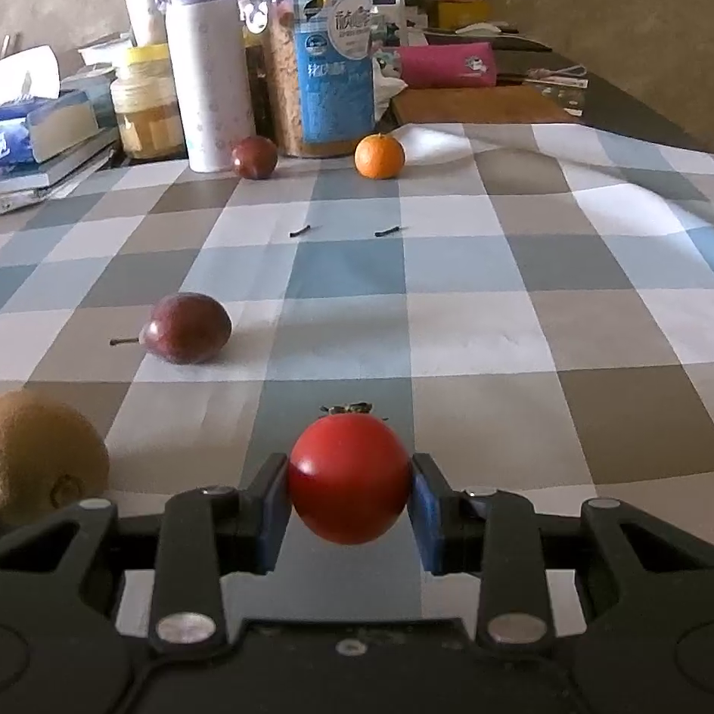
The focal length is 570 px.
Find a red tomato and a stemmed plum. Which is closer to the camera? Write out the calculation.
Red tomato: pixel (349, 476), depth ≈ 12.4 cm
Stemmed plum: pixel (187, 327), depth ≈ 24.3 cm
Compare the depths: 12.4 < 24.3
Closer to the camera: red tomato
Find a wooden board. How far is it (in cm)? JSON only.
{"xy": [479, 103], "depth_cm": 54.6}
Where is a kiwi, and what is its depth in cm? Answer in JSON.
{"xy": [33, 448], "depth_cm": 16.5}
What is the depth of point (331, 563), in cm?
17.3
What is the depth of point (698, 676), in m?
0.042
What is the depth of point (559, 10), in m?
1.348
